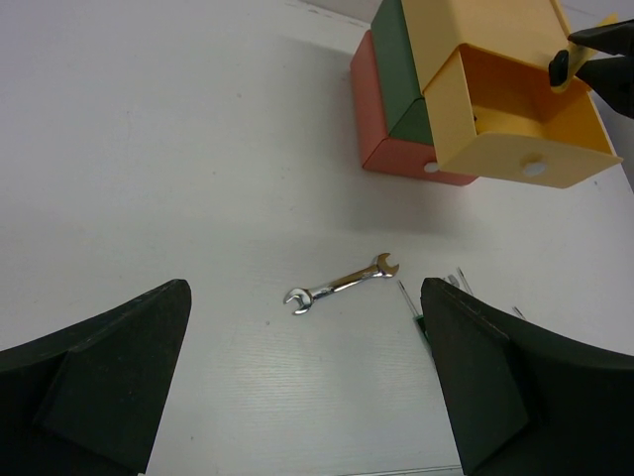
I need to know whether the small wrench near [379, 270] is less than 50 centimetres from the hand's fingertips. Write 1 for yes and 0 for no.
1
